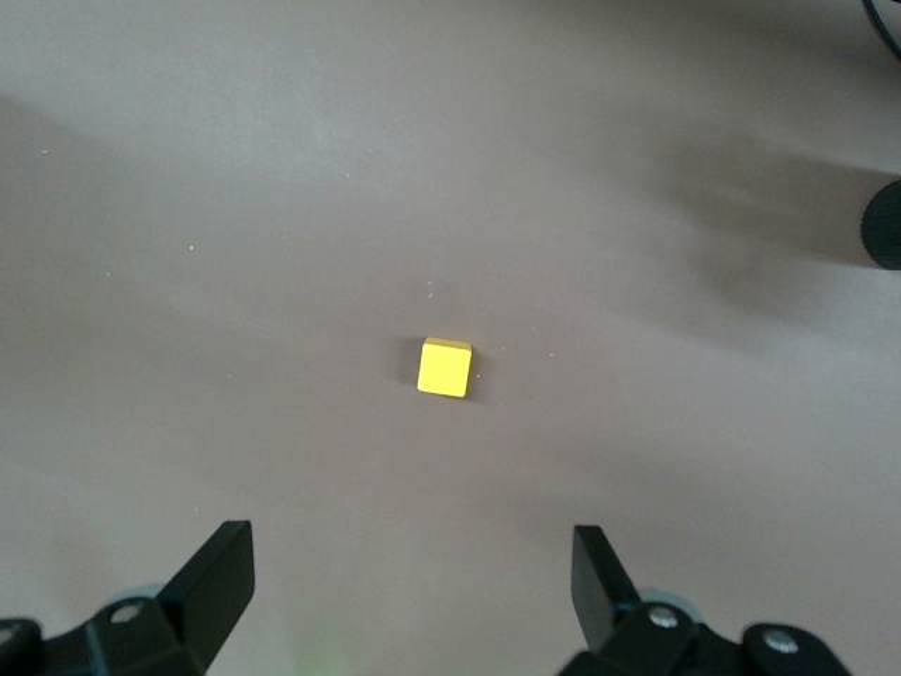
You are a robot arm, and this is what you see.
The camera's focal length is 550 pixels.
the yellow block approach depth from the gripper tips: 39.3 cm
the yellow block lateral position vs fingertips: 0.3 cm to the right
